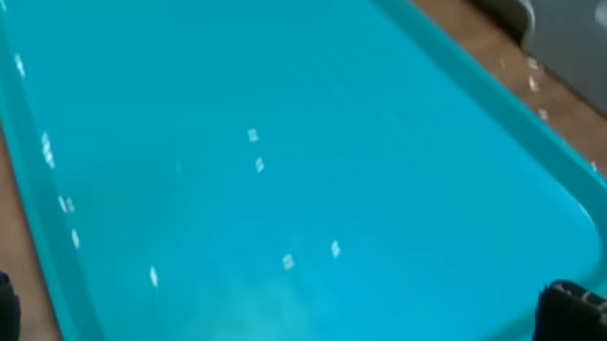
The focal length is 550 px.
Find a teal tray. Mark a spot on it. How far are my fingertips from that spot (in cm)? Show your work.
Where the fingertips would meet: at (274, 302), depth ≈ 9.5 cm
Teal tray: at (313, 209), depth ≈ 30.1 cm
Forward = object depth - fingertip depth = 30.1 - 9.5 = 20.6 cm
Right of the fingertips ≈ 1.9 cm
Down from the fingertips ≈ 2.2 cm
Total distance = √(forward² + right² + down²) = √(20.6² + 1.9² + 2.2²) = 20.8 cm
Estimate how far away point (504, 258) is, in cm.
29.4
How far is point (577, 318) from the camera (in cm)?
8.3
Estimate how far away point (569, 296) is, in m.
0.09
